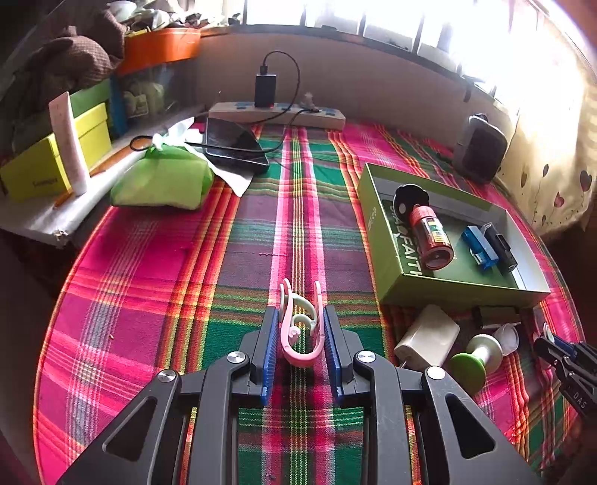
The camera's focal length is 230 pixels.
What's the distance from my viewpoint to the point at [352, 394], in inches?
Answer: 2.5
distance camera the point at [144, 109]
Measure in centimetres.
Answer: 32.8
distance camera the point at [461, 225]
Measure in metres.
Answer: 0.236
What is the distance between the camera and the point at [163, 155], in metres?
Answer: 0.153
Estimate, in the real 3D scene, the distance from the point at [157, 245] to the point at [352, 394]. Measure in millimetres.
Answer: 176
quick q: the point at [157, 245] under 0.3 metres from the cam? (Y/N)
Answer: Y
